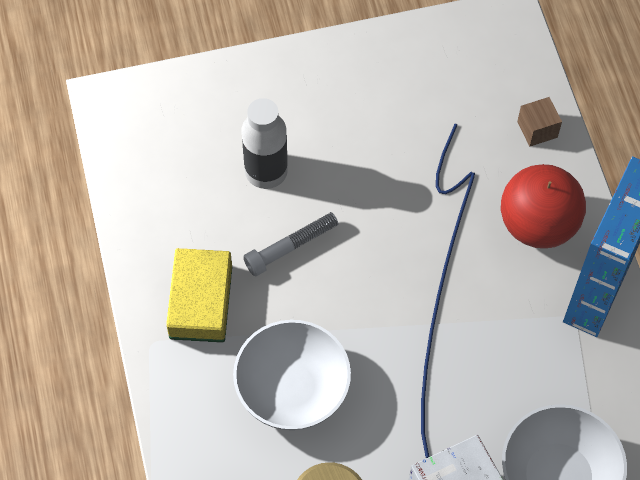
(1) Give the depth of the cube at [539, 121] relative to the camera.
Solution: 1.57 metres
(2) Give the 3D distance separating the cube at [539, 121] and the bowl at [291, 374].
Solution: 0.37 metres
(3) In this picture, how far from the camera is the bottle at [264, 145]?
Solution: 1.49 metres
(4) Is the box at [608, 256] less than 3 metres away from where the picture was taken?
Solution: yes
